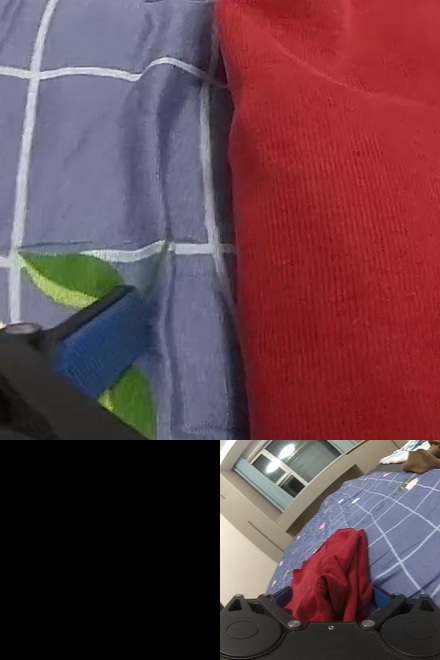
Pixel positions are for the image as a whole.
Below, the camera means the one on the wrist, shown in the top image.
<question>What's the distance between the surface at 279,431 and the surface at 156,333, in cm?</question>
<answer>around 4 centimetres</answer>
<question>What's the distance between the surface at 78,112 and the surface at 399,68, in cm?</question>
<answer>around 11 centimetres</answer>
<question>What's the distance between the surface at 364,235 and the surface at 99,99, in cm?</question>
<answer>around 10 centimetres</answer>
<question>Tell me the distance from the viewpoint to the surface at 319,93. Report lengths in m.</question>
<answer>around 0.17 metres</answer>
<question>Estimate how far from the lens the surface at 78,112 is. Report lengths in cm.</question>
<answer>around 19 centimetres</answer>
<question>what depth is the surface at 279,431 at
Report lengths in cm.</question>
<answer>around 14 centimetres</answer>
